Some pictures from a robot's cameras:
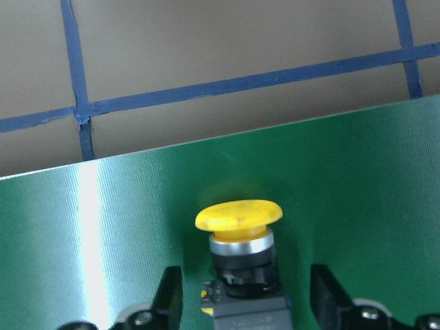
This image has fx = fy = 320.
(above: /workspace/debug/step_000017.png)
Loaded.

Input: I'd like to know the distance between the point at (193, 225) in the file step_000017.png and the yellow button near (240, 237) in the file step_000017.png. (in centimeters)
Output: 2.9 cm
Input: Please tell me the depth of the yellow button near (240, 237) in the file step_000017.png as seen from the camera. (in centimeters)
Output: 14.9 cm
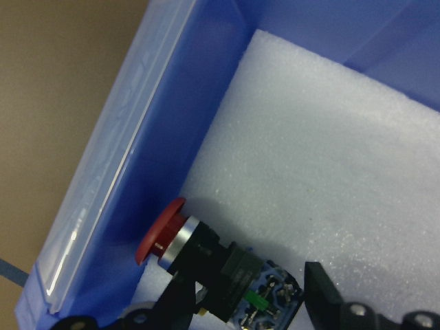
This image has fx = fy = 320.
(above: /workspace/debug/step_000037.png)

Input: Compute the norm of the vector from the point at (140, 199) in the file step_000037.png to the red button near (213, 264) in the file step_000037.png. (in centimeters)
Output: 4.7 cm
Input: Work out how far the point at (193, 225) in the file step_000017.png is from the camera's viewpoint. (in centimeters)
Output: 16.6 cm
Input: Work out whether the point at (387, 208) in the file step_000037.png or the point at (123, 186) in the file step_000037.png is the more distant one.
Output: the point at (387, 208) in the file step_000037.png
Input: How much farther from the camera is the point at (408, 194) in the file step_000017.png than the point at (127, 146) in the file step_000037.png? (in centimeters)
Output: 2.5 cm
